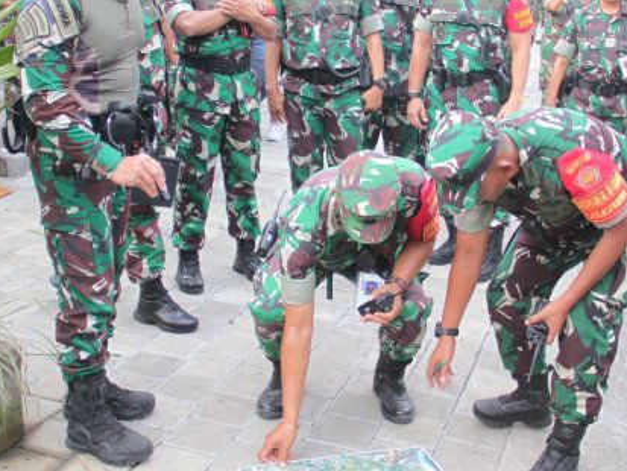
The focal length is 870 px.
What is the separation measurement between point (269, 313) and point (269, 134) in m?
5.59

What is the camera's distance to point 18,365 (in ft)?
9.95

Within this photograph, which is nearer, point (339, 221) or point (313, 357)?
point (339, 221)

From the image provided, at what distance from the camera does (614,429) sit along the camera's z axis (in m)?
3.57

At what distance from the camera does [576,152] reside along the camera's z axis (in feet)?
8.67

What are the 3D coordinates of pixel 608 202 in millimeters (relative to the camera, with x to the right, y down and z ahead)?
(889, -99, 2619)

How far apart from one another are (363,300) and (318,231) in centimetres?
30

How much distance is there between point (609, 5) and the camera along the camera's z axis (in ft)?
19.9

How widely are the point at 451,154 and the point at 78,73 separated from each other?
1251mm

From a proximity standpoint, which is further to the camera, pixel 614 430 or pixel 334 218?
pixel 614 430

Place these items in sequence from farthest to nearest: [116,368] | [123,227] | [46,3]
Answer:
1. [116,368]
2. [123,227]
3. [46,3]

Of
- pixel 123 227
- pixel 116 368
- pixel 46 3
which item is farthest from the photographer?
pixel 116 368

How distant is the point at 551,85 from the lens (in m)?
5.97

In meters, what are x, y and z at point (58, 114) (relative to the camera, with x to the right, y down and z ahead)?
(-0.79, -0.37, 2.70)

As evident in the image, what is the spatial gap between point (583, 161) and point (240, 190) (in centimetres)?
244

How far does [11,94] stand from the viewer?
3176 mm

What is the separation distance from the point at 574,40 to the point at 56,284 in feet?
14.0

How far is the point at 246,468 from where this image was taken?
3064 mm

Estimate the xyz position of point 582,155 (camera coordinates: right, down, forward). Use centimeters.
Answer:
(82, -24, 263)

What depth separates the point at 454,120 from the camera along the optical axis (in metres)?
2.62

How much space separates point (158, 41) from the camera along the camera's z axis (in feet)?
13.0

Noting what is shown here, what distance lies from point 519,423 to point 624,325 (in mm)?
1565
